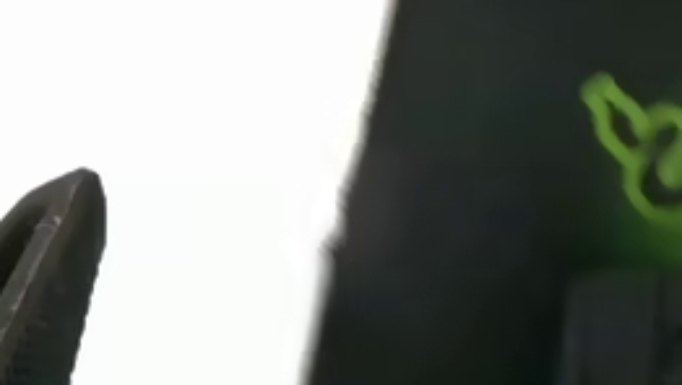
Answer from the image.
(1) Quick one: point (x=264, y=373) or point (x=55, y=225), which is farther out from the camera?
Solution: Looks like point (x=264, y=373).
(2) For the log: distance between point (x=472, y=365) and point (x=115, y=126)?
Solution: 11.7 centimeters
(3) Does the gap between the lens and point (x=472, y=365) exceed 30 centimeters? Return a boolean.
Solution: false
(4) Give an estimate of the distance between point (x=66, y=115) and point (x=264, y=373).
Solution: Estimated: 8.6 centimeters.
